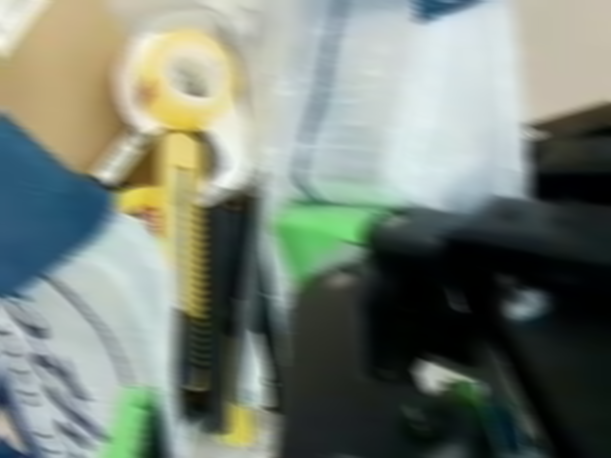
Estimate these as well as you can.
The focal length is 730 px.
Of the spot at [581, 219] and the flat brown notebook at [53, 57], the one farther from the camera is the flat brown notebook at [53, 57].
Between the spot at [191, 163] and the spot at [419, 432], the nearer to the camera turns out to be the spot at [419, 432].
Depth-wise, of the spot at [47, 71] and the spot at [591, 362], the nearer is the spot at [591, 362].
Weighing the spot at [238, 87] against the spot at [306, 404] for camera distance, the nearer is the spot at [306, 404].
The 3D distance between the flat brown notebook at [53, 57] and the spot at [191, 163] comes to 9.2 cm.
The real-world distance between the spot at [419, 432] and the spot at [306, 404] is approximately 1.7 cm.
